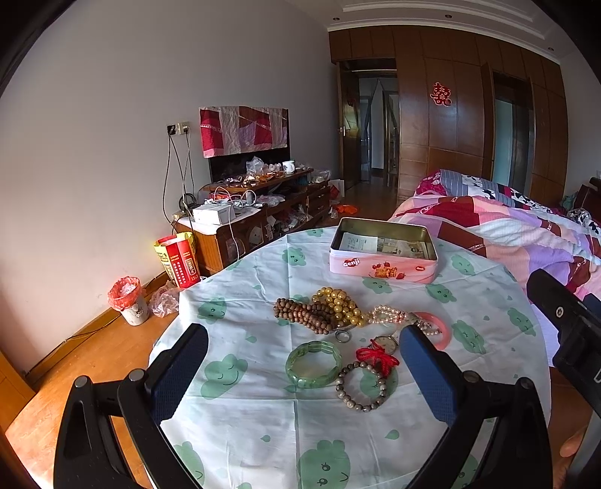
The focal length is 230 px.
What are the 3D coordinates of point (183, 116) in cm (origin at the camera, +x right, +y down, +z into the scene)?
(-82.8, -99.1, 120.6)

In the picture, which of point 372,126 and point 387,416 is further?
point 372,126

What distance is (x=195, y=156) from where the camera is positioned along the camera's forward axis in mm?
1402

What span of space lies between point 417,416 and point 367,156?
4.461m

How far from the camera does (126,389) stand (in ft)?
0.167

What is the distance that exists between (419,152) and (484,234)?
8.319 feet

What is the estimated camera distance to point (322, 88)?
243.9cm

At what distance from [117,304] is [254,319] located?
1.156 meters

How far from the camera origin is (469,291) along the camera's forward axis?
13.12 inches

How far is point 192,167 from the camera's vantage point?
1406mm

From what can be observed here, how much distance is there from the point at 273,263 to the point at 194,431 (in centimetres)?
33.2

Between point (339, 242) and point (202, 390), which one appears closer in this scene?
point (202, 390)

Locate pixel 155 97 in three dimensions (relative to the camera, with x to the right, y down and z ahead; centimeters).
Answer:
(-95.3, -104.7, 98.1)

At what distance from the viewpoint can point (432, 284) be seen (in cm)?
36.9

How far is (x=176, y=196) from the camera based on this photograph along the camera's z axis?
1372 mm

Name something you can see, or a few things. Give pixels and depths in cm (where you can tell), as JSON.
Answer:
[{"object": "cluttered low cabinet", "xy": [259, 210], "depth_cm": 137.8}, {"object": "wooden floor", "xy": [86, 361]}, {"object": "open door", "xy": [351, 131], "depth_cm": 323.7}]

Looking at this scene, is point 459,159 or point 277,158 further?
point 459,159

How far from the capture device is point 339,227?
48.7 centimetres
